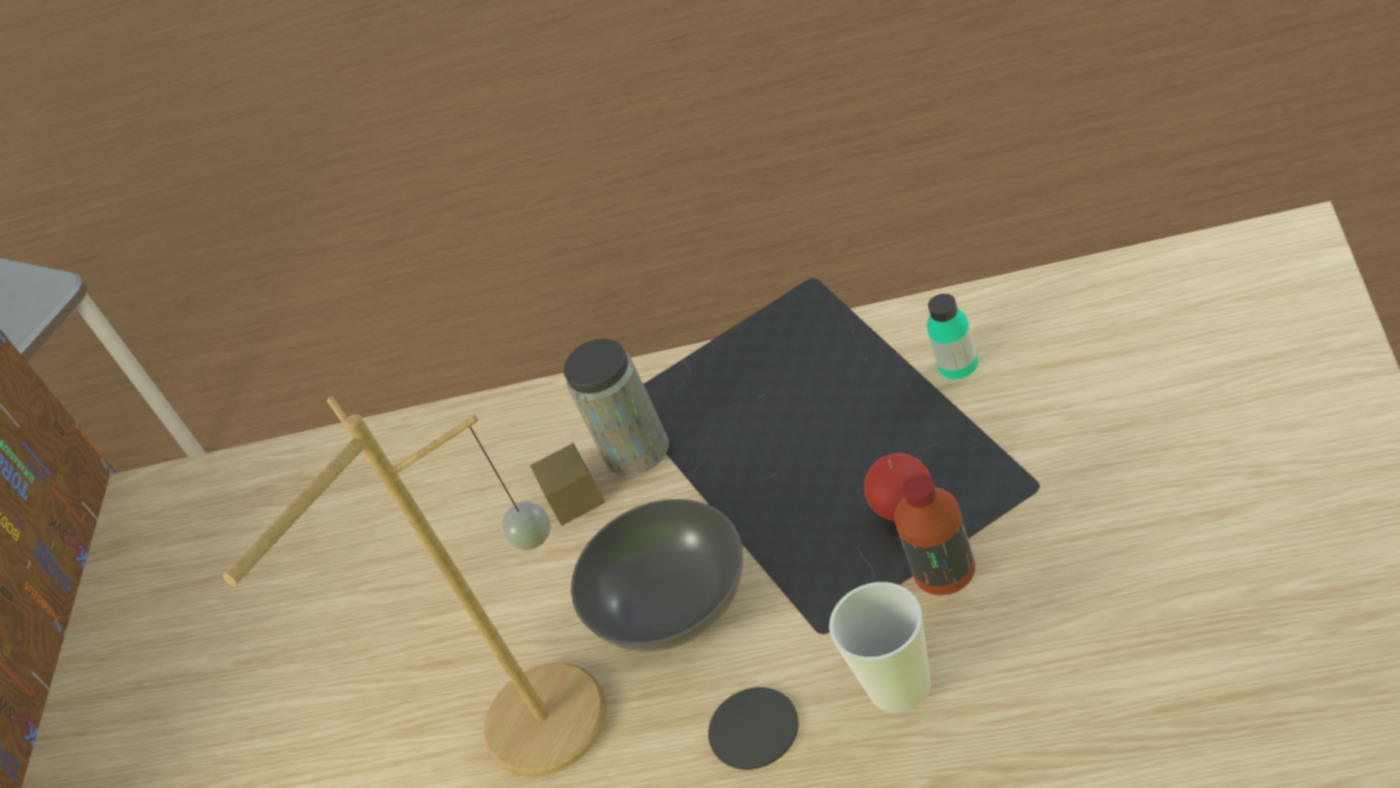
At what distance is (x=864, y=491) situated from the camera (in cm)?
180.3

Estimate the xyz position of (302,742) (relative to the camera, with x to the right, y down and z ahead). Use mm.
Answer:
(-412, 361, 1842)

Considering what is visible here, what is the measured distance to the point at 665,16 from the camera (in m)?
3.746

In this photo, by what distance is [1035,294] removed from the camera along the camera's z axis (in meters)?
1.972

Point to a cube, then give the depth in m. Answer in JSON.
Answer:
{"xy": [567, 484], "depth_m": 1.907}

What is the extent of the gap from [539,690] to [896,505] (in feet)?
1.320

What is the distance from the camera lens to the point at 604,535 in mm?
1842

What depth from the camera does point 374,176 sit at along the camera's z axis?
365.8cm

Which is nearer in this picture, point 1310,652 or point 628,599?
point 1310,652

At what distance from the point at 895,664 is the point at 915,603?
5.9 cm

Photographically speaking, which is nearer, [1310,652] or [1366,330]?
[1310,652]

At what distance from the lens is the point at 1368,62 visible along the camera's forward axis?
9.940 feet

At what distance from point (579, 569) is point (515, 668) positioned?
157mm

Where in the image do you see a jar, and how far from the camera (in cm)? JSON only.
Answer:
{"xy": [615, 407], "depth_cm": 187.7}

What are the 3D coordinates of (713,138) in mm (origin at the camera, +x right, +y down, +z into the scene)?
(26, -491, 3414)

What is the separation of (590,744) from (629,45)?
7.397 feet

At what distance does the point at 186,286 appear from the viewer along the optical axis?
3.587 metres

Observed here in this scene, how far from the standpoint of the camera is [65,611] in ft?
6.772
